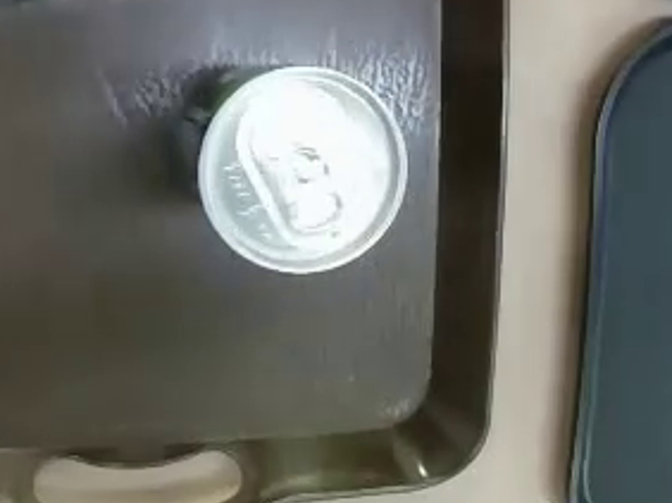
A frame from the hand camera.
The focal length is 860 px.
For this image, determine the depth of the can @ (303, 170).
21.3 cm

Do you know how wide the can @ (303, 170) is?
5.3 cm

